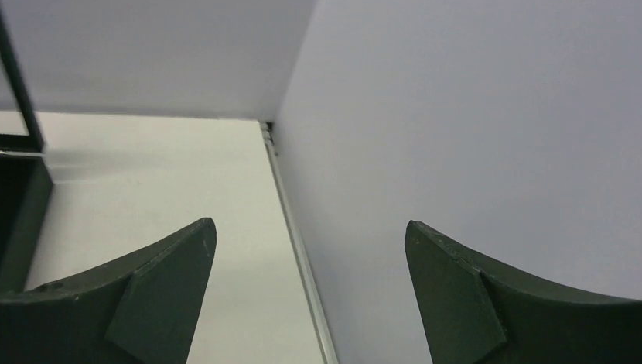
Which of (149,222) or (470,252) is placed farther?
(149,222)

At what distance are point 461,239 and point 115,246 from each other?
507 millimetres

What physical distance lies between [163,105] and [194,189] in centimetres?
20.8

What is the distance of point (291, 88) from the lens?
749 millimetres

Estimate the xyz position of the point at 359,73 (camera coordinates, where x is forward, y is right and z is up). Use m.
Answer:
(0.524, 0.060, 0.168)

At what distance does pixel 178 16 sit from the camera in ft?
1.87

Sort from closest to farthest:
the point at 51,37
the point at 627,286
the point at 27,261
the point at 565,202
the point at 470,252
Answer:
the point at 470,252 < the point at 627,286 < the point at 565,202 < the point at 27,261 < the point at 51,37

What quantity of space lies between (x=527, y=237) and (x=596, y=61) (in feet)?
0.49

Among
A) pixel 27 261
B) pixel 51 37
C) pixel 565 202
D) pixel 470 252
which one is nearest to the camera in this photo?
pixel 470 252

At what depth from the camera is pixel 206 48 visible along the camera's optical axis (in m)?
0.63

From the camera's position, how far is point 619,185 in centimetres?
24.1

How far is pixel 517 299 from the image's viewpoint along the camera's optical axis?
66mm

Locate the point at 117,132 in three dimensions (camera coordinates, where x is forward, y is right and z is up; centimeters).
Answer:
(65.3, -40.2, 9.9)

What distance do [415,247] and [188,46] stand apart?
62.8cm

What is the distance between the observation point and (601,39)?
0.25 m

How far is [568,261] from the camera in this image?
0.27 meters

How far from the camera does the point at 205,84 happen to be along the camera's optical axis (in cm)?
69.5

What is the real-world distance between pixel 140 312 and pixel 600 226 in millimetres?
304

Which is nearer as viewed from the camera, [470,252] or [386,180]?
[470,252]

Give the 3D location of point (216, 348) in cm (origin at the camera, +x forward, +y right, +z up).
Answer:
(48.9, -15.5, -24.6)

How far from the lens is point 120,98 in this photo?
0.66m

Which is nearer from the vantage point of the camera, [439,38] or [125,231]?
[439,38]

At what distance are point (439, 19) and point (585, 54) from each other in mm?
166
